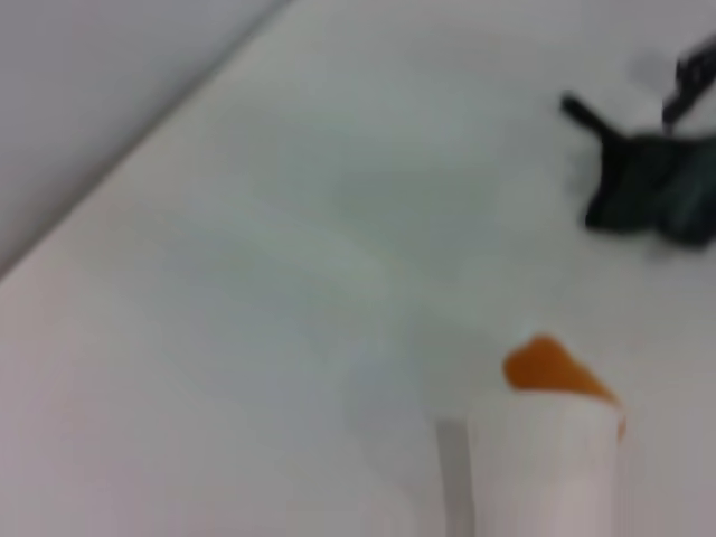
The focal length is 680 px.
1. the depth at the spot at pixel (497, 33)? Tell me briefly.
Measured from the camera, the spot at pixel (497, 33) is 21.8 inches away.
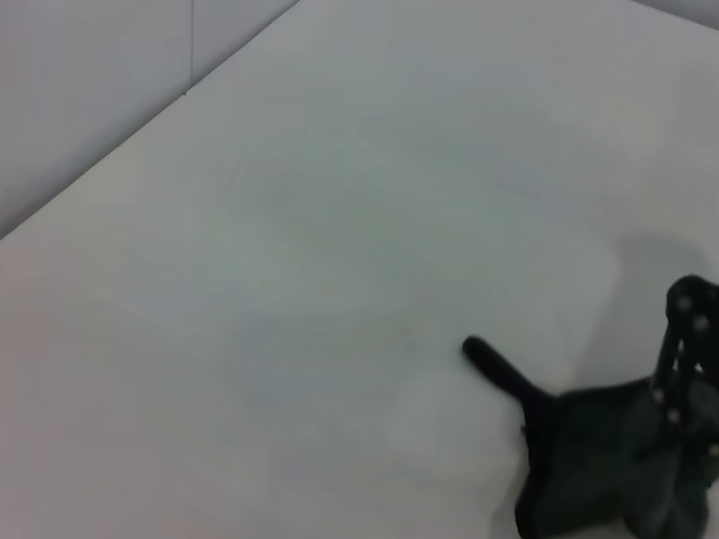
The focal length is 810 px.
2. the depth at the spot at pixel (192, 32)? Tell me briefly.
Measured from the camera, the spot at pixel (192, 32) is 21.8 inches away.
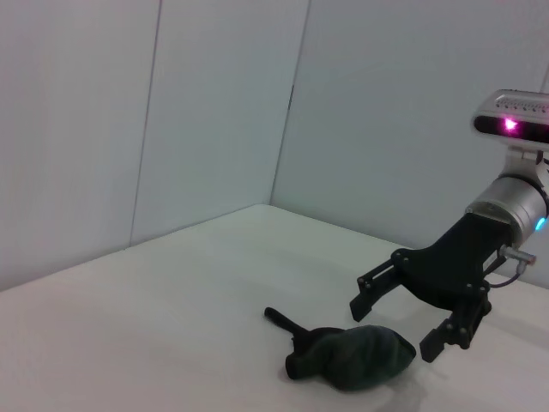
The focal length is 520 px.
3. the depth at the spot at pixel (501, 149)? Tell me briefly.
Measured from the camera, the spot at pixel (501, 149) is 31.6 inches away.
